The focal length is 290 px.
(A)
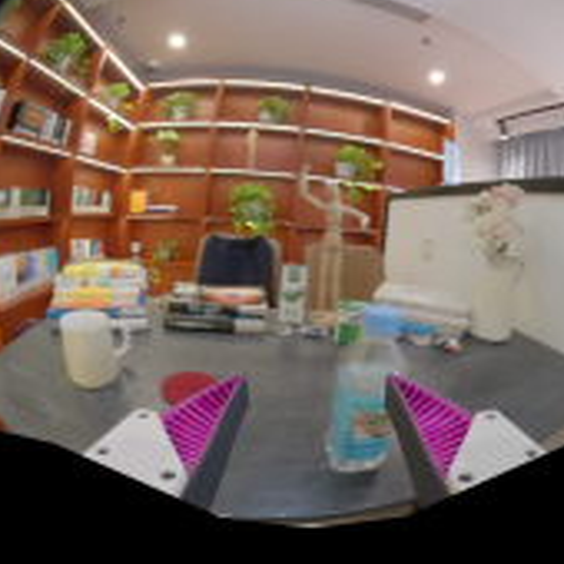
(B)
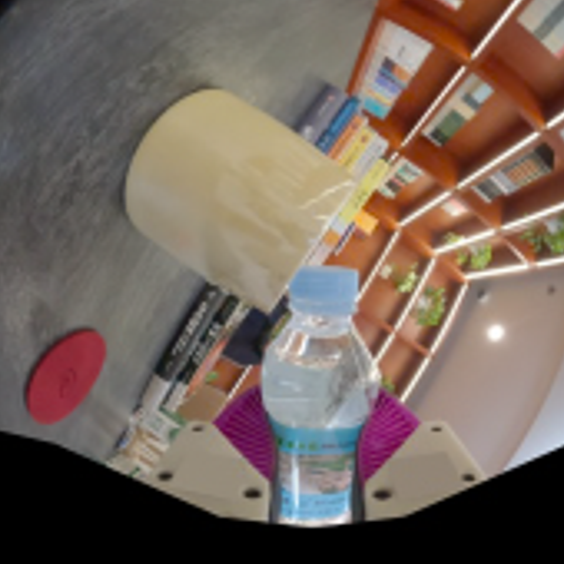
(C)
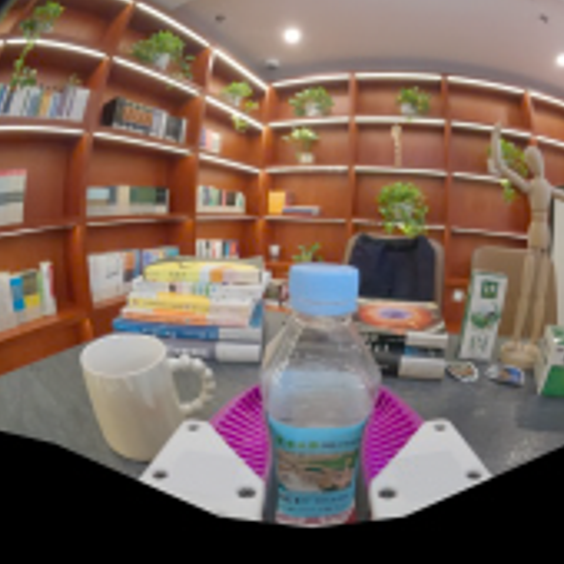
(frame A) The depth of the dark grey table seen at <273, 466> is 25 cm.
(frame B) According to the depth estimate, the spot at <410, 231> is 235 cm from the camera.
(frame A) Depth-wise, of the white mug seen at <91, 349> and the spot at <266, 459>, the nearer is the spot at <266, 459>.
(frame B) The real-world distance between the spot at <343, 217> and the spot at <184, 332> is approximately 26 cm.
